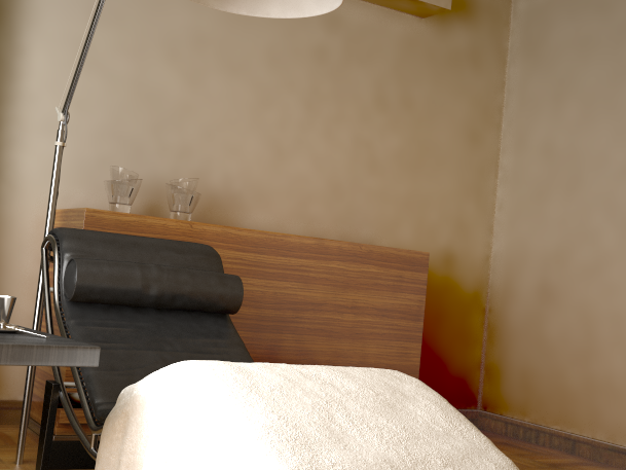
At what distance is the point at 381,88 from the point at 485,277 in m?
1.22

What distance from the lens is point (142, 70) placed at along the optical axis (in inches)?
159

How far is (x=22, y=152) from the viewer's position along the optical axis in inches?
148

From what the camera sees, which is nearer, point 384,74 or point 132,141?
point 132,141

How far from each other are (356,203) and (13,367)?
6.03 feet

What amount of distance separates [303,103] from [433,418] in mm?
2755

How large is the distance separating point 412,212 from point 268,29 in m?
1.24

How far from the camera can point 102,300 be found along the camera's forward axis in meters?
2.74

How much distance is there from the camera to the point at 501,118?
202 inches

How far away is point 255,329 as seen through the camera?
12.6ft

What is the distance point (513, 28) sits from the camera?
5153 mm

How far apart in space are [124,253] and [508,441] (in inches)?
100

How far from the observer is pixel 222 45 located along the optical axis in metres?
4.23

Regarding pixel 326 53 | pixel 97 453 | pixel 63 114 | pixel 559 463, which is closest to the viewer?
pixel 97 453

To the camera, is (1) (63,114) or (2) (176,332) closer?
(2) (176,332)

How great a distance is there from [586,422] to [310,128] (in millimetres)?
1954

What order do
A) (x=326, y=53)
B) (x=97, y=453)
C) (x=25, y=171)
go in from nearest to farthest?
1. (x=97, y=453)
2. (x=25, y=171)
3. (x=326, y=53)

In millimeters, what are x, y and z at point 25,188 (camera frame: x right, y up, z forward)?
(-1200, 193, 3774)

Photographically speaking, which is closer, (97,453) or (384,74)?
(97,453)

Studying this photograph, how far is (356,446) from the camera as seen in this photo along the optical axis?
173 centimetres

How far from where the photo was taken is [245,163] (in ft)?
14.1

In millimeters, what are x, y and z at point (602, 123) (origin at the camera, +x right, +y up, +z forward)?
(1448, 555, 4522)

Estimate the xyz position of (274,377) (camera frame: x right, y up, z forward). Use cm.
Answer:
(-8, -30, 191)
